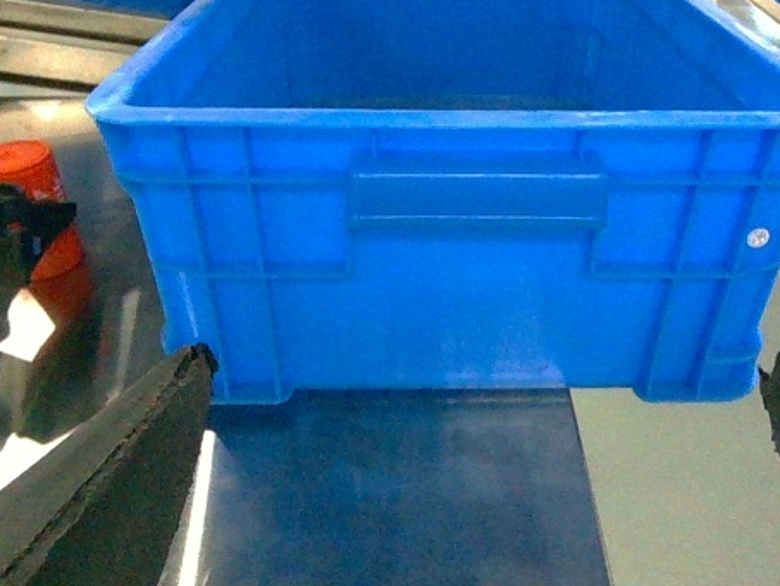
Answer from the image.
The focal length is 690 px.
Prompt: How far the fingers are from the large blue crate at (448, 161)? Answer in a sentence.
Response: The fingertips are 7.6 inches from the large blue crate at (448, 161).

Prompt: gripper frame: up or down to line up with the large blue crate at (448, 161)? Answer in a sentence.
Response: In the end effector's frame, the vertical direction toward the large blue crate at (448, 161) is down.

